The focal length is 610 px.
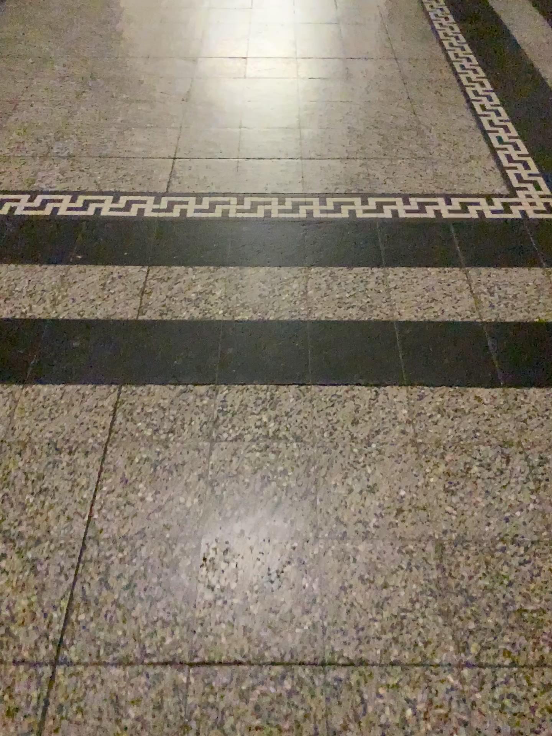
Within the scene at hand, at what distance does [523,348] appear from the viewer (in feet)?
4.50

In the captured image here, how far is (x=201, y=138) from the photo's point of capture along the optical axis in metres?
2.04

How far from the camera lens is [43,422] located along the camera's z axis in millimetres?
1221

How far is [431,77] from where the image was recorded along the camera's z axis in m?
2.39

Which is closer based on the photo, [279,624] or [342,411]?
[279,624]

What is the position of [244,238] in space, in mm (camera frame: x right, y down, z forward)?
(-82, -329, 1649)

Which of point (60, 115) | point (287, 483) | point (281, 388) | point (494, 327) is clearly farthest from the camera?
point (60, 115)

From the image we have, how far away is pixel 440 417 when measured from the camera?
123cm

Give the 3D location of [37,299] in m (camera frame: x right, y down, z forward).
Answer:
(-0.58, -0.15, 1.48)

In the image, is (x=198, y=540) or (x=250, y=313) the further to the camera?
(x=250, y=313)

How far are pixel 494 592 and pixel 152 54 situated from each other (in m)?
2.42

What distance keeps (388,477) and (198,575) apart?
1.27ft

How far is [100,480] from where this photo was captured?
44.6 inches

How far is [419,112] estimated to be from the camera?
2180 millimetres

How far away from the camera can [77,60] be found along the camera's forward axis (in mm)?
2484

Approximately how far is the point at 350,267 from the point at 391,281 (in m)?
0.11

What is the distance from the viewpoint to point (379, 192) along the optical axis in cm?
181

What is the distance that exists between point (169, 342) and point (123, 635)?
0.64m

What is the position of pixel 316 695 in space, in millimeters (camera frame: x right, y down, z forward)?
(60, 487, 886)

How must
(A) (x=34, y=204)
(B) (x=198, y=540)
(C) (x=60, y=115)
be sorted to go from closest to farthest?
1. (B) (x=198, y=540)
2. (A) (x=34, y=204)
3. (C) (x=60, y=115)

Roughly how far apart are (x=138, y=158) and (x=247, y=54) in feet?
3.07

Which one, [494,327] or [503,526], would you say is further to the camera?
[494,327]

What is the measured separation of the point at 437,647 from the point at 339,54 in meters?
2.36
